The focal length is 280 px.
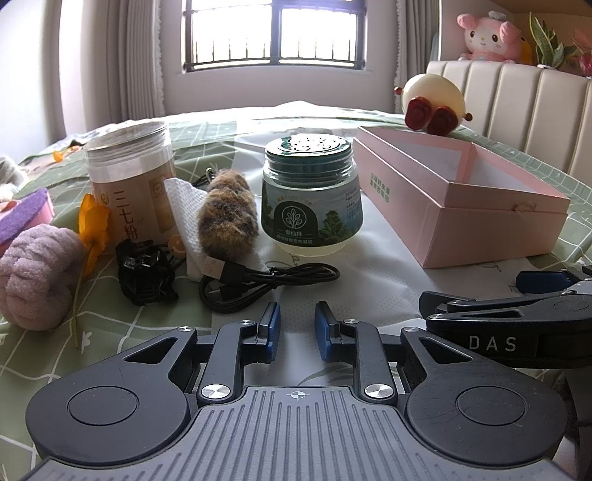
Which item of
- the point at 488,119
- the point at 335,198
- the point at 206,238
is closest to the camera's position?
the point at 206,238

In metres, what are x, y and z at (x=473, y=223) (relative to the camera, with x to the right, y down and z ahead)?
(0.128, -0.016, 0.173)

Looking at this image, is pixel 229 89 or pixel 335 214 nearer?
pixel 335 214

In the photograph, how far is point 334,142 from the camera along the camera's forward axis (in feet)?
0.655

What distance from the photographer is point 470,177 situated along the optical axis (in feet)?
1.156

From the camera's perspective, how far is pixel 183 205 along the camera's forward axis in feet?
0.607

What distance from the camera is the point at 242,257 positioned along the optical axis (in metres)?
0.174

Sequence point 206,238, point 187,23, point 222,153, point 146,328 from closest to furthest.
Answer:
point 146,328, point 206,238, point 222,153, point 187,23

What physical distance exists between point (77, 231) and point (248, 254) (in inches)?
7.16

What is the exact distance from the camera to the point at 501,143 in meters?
0.673

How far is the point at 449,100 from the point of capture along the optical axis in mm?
668

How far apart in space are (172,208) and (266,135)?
33.7 cm

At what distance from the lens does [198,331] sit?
0.464 feet

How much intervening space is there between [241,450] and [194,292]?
0.139m

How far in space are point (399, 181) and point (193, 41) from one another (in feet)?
7.147

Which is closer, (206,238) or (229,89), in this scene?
(206,238)

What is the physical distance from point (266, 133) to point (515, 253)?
442 millimetres

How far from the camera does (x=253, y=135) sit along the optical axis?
458 millimetres

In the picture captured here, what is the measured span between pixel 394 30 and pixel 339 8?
44.7 cm

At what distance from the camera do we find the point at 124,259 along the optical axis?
162 millimetres

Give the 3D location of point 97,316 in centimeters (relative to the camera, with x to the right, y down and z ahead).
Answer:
(-12.7, 4.6, 13.6)

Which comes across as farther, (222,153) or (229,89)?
(229,89)

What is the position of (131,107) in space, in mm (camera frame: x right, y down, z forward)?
(-1245, -1026, 1601)
